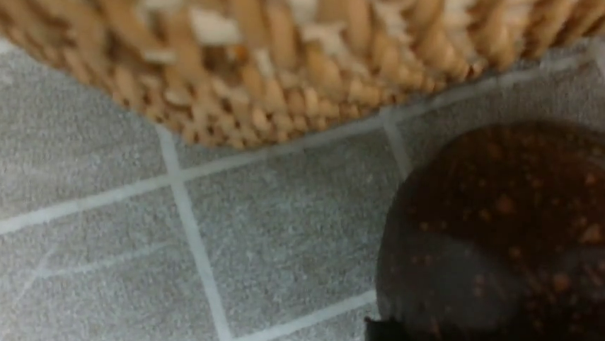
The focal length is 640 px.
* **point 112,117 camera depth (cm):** 13.3
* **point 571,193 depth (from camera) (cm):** 9.0
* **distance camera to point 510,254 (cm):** 8.9
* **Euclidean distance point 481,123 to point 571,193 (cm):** 4.6
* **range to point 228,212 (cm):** 13.4
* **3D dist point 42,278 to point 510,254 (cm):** 9.4
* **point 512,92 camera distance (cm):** 13.5
